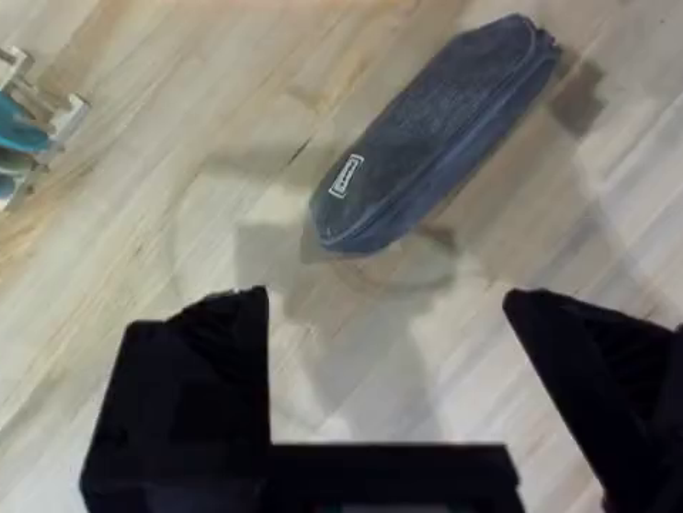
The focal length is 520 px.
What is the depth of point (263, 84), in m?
0.471
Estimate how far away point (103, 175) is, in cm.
48.2
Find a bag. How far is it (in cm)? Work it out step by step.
Position in the image: (440, 127)
Edge pixels: (325, 247), (535, 29)
Size in the image = √((535 − 325)² + (247 − 29)²) = 303 px
True size ≈ 23.0 cm
Distance from the camera = focal length × true size ÷ size in the image = 520 × 23.0 ÷ 303 = 39.5 cm
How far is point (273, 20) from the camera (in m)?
0.468
